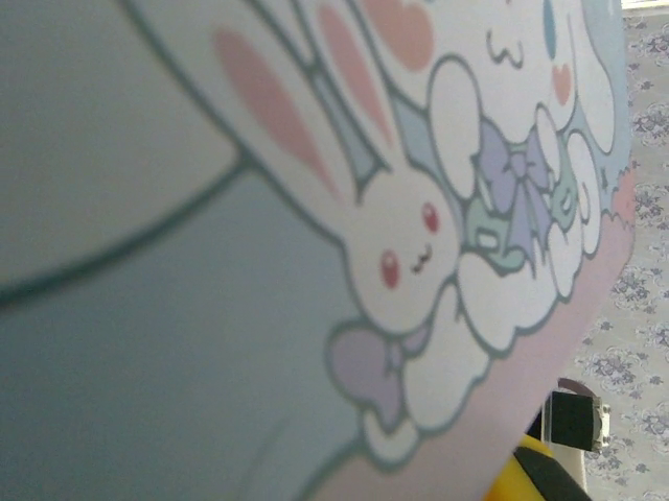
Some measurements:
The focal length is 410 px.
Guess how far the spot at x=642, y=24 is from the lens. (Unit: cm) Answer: 58.8 centimeters
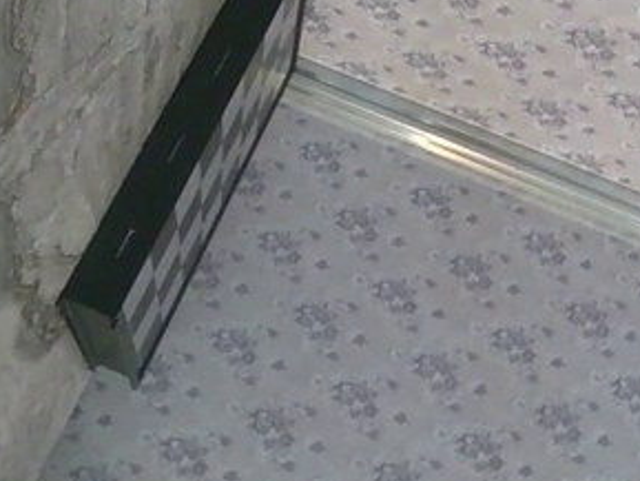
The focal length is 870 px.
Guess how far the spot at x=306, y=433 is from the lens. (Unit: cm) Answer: 83.4 centimeters
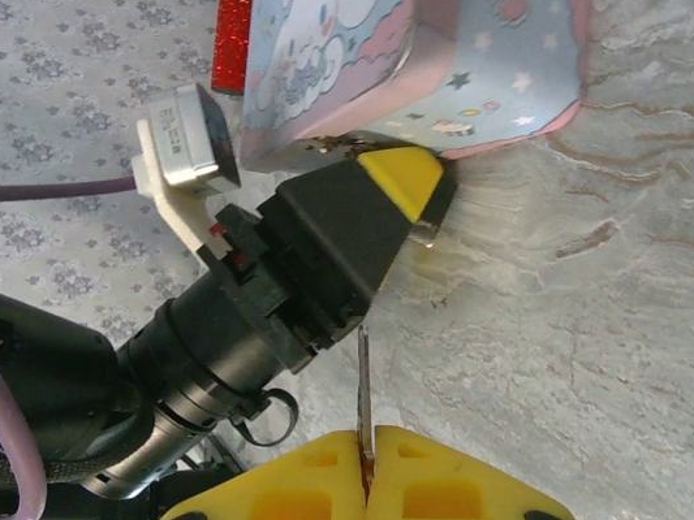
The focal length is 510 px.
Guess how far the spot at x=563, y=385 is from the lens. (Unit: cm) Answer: 17.0 centimeters
